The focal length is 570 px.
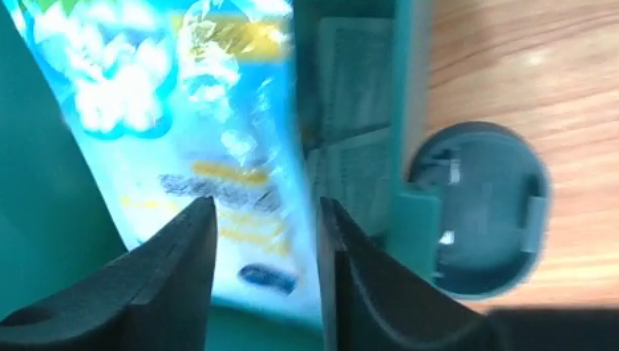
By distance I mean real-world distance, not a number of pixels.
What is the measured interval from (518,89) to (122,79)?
159 millimetres

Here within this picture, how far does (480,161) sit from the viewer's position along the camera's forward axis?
14.3 cm

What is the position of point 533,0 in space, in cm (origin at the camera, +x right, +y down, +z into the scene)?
(8.7, -6.9, 22.2)

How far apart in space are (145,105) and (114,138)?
0.019m

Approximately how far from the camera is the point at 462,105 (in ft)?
0.809

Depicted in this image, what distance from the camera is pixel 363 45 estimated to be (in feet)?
0.722

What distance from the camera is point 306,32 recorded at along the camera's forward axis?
0.683 feet

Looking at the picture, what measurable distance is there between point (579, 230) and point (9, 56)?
0.245m

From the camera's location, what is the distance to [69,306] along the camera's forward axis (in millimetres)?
79

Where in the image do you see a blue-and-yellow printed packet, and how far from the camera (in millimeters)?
[168, 85], 163 millimeters

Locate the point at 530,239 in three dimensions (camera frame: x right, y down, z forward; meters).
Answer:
(0.056, 0.016, 0.149)

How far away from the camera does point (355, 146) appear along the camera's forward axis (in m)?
0.231

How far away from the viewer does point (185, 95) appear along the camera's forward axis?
0.537 ft

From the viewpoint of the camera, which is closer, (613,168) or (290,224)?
(290,224)

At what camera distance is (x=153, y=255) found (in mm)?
102

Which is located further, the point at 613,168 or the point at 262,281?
the point at 613,168

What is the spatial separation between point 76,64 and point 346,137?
0.348 ft

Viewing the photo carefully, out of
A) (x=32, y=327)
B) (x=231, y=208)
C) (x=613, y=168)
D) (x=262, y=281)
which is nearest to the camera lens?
(x=32, y=327)
